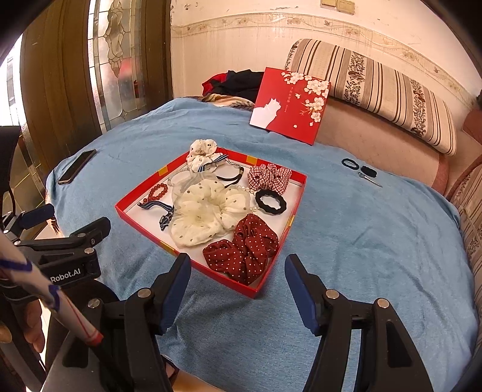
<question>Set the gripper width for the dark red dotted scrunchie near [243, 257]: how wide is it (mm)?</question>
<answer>57 millimetres</answer>
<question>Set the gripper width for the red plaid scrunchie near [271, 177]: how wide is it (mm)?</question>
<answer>78 millimetres</answer>
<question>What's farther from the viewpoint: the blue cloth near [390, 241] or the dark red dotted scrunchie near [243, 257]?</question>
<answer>the blue cloth</answer>
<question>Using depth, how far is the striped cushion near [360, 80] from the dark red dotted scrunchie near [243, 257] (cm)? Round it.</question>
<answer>68 centimetres</answer>
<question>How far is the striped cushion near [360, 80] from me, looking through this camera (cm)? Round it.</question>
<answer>42 centimetres</answer>
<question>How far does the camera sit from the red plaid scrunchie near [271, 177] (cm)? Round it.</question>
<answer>34 centimetres</answer>
